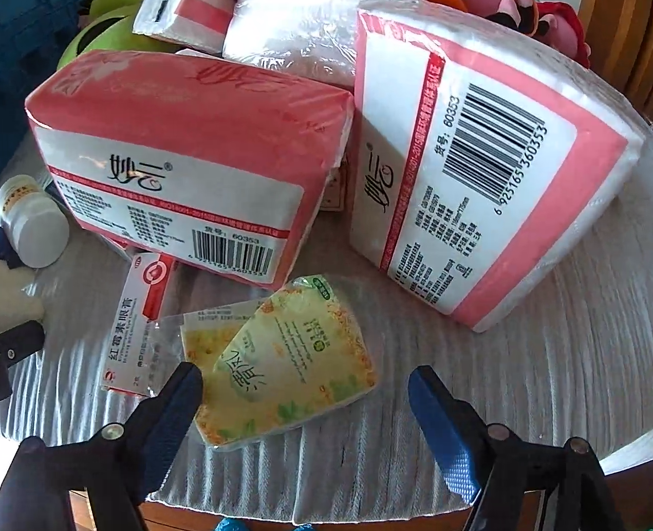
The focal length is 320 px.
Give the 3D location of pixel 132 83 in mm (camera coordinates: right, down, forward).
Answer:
(-61, -60, 75)

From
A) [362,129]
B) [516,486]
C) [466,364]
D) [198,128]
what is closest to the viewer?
[516,486]

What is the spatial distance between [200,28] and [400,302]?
180 millimetres

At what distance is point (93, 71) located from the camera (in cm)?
7.4

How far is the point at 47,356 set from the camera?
12.5 centimetres

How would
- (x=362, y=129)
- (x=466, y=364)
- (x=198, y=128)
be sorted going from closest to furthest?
(x=198, y=128) < (x=362, y=129) < (x=466, y=364)

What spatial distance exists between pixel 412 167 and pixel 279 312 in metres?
0.073

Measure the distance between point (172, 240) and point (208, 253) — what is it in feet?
0.051

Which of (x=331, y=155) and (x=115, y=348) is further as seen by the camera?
(x=115, y=348)

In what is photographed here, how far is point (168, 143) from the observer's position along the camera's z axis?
75mm

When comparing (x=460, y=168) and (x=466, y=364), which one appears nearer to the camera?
(x=460, y=168)

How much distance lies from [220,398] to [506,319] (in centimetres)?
13.8

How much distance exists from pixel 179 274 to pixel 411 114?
0.419ft

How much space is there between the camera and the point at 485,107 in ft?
0.207

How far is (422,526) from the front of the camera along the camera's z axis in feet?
2.000

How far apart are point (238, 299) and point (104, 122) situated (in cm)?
10.0

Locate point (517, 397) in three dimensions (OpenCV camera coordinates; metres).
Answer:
(0.092, 0.060, 0.121)

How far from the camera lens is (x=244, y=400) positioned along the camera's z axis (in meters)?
0.105

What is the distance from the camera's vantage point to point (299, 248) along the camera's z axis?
0.367ft

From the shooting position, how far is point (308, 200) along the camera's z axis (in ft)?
0.287

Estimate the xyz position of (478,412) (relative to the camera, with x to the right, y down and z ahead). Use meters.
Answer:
(0.069, 0.064, 0.119)

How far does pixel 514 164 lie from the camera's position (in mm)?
69
